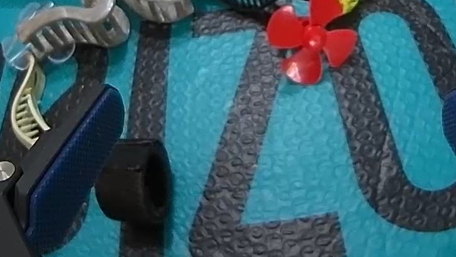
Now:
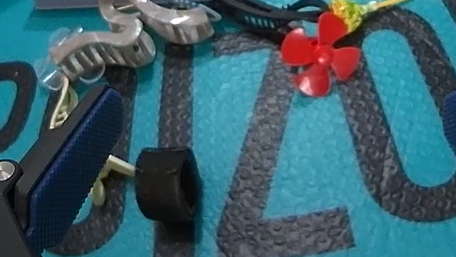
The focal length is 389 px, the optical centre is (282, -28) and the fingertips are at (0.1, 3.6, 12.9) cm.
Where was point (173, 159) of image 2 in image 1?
[137, 154]
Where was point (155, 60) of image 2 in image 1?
[128, 39]
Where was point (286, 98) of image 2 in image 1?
[272, 86]
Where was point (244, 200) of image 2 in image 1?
[221, 201]
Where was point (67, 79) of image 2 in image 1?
[33, 59]
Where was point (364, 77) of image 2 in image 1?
[360, 64]
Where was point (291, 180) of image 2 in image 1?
[275, 180]
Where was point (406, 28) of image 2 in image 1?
[407, 11]
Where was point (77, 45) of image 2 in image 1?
[45, 21]
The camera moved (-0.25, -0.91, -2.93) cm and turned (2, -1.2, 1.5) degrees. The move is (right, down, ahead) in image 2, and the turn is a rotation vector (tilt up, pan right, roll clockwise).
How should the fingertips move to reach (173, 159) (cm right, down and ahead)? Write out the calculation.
Match in image 1: (137, 154)
Lens distortion: too large to triangulate
Depth ≈ 18.1 cm
Right of the camera ≈ -5.7 cm
Down from the camera ≈ 9.7 cm
From the fingertips = (right, down, depth) − fingertips = (-5.7, 9.7, 18.1) − (0.1, 3.6, 12.9) = (-5.8, 6.1, 5.2) cm
Between the fingers? no
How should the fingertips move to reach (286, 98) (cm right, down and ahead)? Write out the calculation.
Match in image 1: (272, 86)
Lens distortion: small
Corrected for the turn = (272, 86) rotated by (-2, 1.2, -1.5) degrees = (283, 101)
Parallax in x = 283 − 286 = -3 px, too small to triangulate
Depth ≈ 24.6 cm
Right of the camera ≈ 0.3 cm
Down from the camera ≈ 8.3 cm
From the fingertips = (right, down, depth) − fingertips = (0.3, 8.3, 24.6) − (0.1, 3.6, 12.9) = (0.2, 4.7, 11.7) cm
Between the fingers? no
